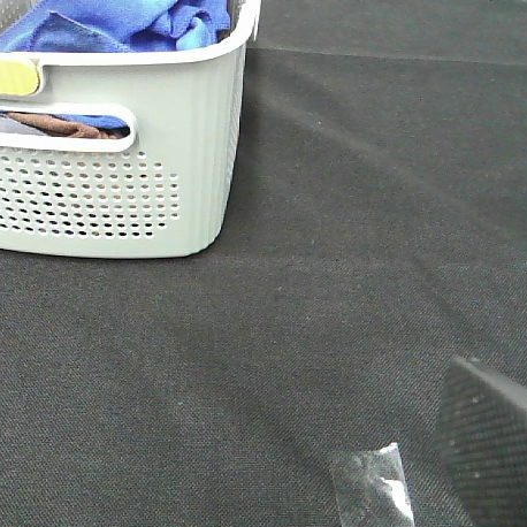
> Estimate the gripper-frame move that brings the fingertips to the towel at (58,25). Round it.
Left: 13 centimetres, then up: 8 centimetres, then forward: 41 centimetres.
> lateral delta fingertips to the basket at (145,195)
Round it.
Left: 5 centimetres.
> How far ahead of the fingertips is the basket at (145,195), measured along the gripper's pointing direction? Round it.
Around 29 centimetres.
